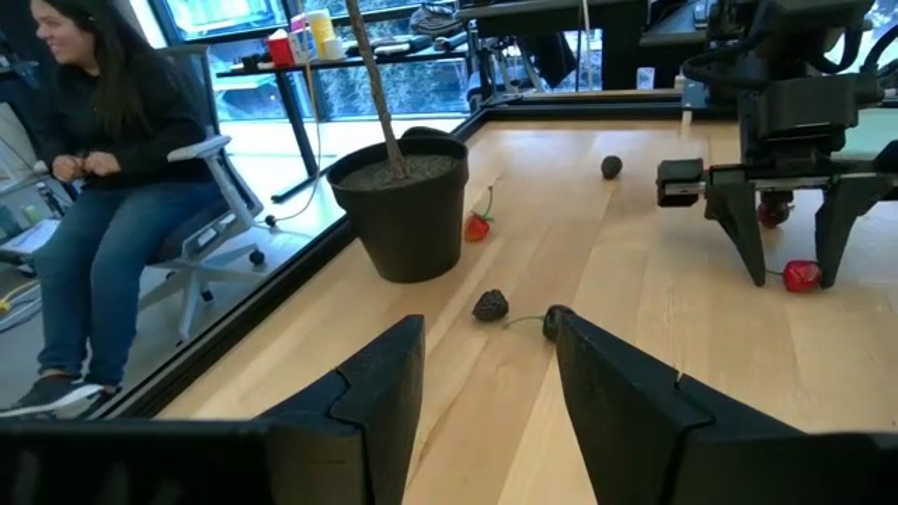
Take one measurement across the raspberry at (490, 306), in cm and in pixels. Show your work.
Physical span ≈ 2.5 cm
Edge pixels: (476, 316), (504, 298)
Apparent span = √((504 - 476)² + (316 - 298)²) = 33 px
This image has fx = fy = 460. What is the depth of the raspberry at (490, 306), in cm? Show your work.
Depth = focal length · physical span / apparent span = 460 · 2.5 / 33 = 34.8 cm
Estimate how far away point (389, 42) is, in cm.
223.4
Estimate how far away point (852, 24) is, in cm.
28.3
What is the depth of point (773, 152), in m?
0.326
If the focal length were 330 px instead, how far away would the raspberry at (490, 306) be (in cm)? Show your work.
Depth = focal length · physical span / apparent span = 330 · 2.5 / 33 = 25.0 cm
